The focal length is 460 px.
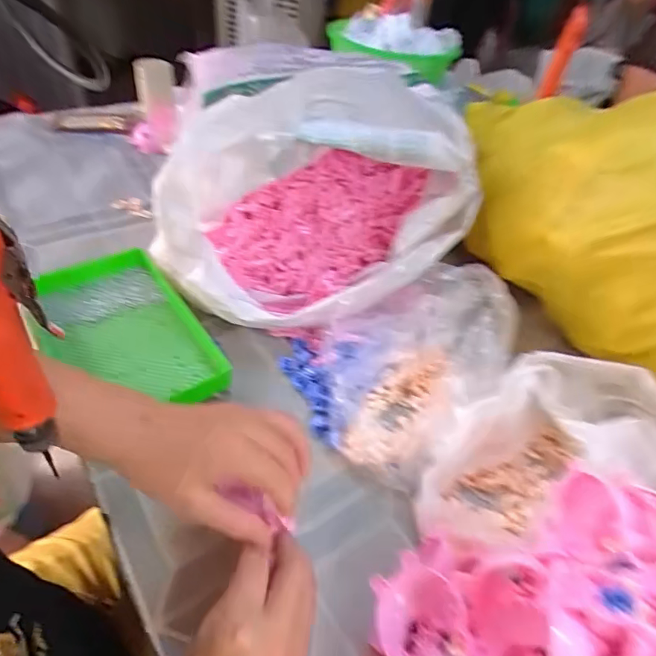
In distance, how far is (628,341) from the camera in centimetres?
46.8

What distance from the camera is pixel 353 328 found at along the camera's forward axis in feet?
1.762

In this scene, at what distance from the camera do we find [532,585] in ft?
0.936

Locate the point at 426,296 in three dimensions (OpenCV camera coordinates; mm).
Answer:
(112, -36, 526)

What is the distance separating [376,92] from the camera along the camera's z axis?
1.890ft

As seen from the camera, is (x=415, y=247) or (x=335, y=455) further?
(x=415, y=247)

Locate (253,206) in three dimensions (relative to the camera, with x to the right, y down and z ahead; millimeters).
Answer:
(-105, -172, 649)

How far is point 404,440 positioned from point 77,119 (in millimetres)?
915

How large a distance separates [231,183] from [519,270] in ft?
1.224

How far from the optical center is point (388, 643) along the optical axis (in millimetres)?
306

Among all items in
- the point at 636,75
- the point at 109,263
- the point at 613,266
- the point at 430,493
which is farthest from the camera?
the point at 636,75

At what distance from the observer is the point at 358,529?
40.6 centimetres

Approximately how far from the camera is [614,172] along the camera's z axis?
1.475 feet

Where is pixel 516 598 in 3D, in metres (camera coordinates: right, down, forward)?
(0.121, 0.173, 0.294)

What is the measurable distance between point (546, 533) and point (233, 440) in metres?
0.256

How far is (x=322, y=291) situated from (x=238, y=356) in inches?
5.02

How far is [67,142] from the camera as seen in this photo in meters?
0.825

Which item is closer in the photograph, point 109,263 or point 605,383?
point 605,383

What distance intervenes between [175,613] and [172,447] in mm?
150

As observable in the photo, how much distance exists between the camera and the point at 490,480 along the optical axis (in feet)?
1.462

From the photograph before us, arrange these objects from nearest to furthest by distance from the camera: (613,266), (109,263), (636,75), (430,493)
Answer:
(430,493), (613,266), (109,263), (636,75)

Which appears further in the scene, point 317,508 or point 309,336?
point 309,336

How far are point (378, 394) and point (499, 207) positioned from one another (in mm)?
296
